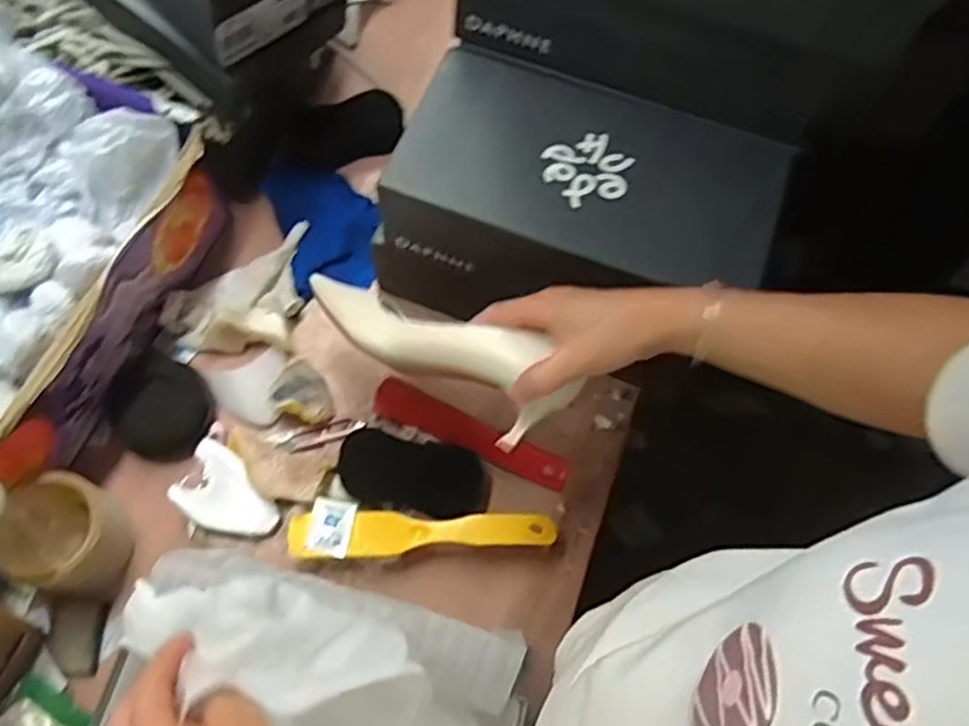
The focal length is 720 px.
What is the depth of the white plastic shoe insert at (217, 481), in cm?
63.6
